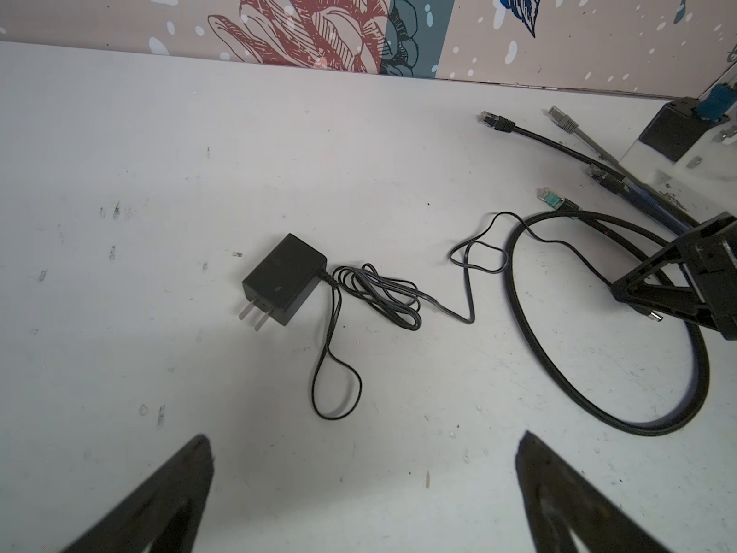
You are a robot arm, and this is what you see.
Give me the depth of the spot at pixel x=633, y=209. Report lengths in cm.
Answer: It's roughly 36 cm from the lens.
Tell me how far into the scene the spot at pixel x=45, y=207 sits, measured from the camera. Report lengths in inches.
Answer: The camera is 9 in from the spot at pixel x=45, y=207.
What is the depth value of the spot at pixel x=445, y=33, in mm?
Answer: The spot at pixel x=445, y=33 sits about 426 mm away.
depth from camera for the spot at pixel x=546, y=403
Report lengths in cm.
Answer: The depth is 23 cm.
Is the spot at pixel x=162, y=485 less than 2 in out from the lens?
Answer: no
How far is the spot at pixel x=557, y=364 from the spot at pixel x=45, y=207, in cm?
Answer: Around 40 cm.
